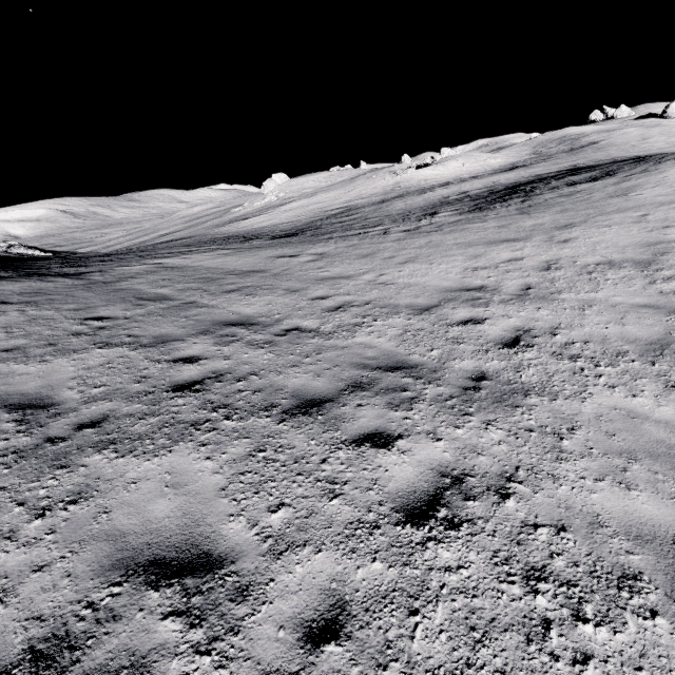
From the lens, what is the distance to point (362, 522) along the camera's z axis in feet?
10.7

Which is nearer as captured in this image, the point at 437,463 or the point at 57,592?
the point at 57,592

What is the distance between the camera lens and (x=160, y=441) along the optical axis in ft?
14.3

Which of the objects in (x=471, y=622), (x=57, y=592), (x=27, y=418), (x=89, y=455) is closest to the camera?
(x=471, y=622)

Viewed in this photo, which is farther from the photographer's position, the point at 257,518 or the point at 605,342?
the point at 605,342

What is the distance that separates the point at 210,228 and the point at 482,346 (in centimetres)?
4648

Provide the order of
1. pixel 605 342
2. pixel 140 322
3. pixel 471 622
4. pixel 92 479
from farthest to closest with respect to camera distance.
pixel 140 322 > pixel 605 342 > pixel 92 479 > pixel 471 622

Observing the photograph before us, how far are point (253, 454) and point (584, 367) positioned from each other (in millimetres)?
5287

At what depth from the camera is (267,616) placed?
260 cm

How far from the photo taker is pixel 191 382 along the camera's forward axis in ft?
18.7

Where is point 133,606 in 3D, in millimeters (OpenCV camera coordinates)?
(-1618, 2136, 2676)

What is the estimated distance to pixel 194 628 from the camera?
2543mm

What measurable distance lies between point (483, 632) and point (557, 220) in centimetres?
1406

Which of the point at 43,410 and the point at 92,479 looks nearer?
the point at 92,479

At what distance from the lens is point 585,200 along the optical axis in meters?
14.2

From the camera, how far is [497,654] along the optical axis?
236 cm

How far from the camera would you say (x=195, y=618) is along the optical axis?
8.52 ft

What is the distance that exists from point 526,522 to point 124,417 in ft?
17.0

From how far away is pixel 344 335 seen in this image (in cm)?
728

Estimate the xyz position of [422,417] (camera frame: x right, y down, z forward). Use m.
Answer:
(1.16, 1.09, 4.62)

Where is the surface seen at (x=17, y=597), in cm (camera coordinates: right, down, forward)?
(-261, 212, 276)

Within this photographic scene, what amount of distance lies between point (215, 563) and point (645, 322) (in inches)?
315

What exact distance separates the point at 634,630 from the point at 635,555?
0.67 metres
